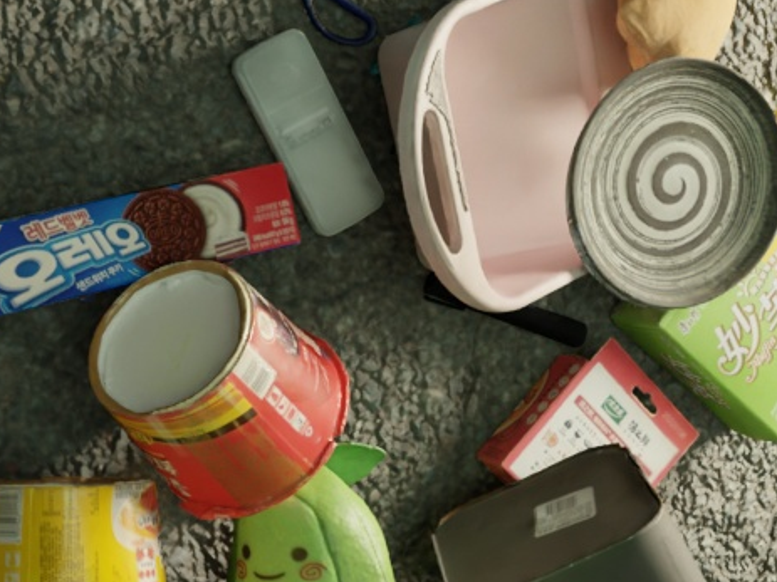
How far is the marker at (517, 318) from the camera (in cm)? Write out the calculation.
Edges: (422, 284), (587, 337)
Physical size across the view ≈ 12.5 cm
Size in the image = sqrt((587 - 422)^2 + (337 - 284)^2) = 173 px
Focal length ≈ 1540 px
Distance = focal length * physical size / size in the image = 1540 * 12.5 / 173 = 111.3 cm
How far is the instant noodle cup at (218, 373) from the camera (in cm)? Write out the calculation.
Edges: (133, 282), (296, 493)
Physical size across the view ≈ 16.2 cm
Size in the image = sqrt((296 - 133)^2 + (493 - 282)^2) = 267 px
Distance = focal length * physical size / size in the image = 1540 * 16.2 / 267 = 93.4 cm
